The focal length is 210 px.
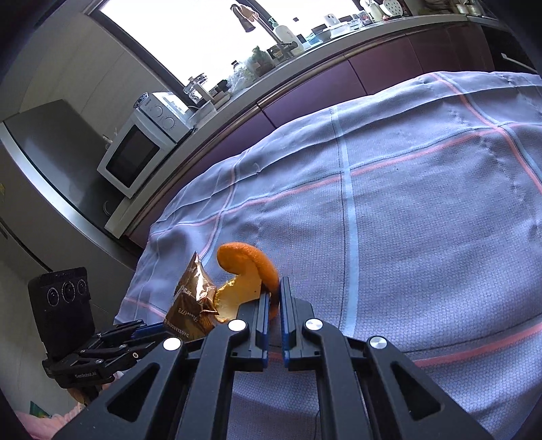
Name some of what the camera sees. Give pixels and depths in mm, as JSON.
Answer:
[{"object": "white microwave", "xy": [136, 156], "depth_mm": 714}, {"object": "curled orange peel", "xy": [249, 267], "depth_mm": 112}]

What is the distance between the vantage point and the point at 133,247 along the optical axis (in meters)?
0.777

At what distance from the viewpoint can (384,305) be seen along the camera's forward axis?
0.096 meters

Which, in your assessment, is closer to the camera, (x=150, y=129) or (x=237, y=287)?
(x=237, y=287)

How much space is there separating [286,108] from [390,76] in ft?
1.386

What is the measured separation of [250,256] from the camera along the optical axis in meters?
0.111

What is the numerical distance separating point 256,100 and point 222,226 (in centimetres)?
47.6

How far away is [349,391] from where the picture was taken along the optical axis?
43mm

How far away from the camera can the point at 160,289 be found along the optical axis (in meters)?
0.258

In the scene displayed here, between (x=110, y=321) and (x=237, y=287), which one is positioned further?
(x=110, y=321)

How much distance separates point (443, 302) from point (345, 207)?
0.330 feet

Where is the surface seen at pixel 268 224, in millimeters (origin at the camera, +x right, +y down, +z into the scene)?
(-4, -9, 196)

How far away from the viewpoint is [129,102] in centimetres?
80.3

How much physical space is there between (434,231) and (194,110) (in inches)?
45.94

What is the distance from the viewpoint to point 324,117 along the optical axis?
241 millimetres

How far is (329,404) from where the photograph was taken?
4.1cm

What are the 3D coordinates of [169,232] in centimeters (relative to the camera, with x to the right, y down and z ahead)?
(-17.9, -0.3, 33.0)

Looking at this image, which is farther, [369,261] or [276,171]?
[276,171]
